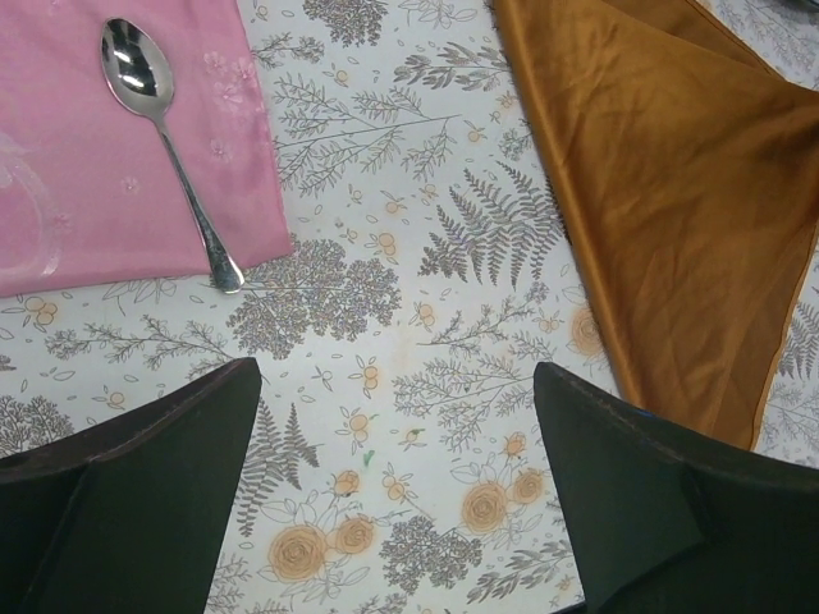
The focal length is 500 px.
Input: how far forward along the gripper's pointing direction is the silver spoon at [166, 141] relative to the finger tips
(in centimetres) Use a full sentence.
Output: Along the gripper's pointing direction, the silver spoon at [166, 141] lies ahead of the fingertips by 19.6cm.
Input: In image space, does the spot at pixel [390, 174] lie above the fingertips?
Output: Yes.
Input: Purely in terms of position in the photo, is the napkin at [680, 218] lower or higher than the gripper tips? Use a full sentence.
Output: In the photo, the napkin at [680, 218] appears higher than the gripper tips.
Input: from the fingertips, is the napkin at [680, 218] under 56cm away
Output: yes
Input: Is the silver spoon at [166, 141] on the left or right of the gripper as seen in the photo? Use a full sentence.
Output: With the gripper as reference, the silver spoon at [166, 141] sits to the left.
